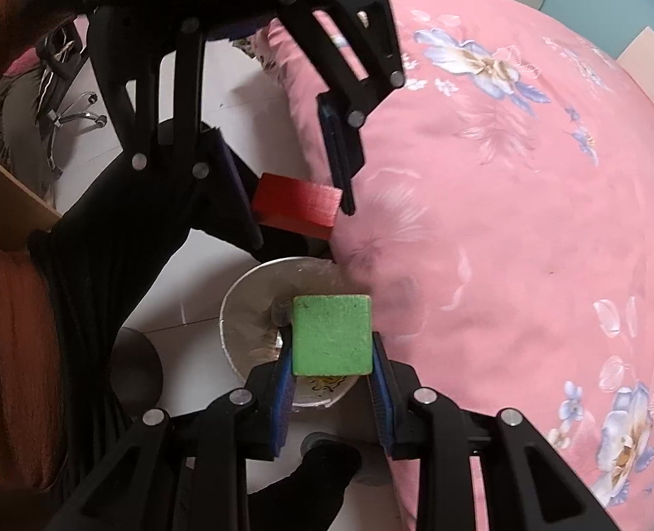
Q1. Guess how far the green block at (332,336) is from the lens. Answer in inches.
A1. 4.0 in

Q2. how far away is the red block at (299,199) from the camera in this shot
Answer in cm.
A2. 12.9 cm

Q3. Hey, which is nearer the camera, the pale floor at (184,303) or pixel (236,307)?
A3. pixel (236,307)

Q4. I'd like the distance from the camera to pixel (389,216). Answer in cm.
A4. 21.5 cm

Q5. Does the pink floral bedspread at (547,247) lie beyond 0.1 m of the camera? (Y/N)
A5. Y

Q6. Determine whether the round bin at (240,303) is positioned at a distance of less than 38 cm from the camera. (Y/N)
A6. N

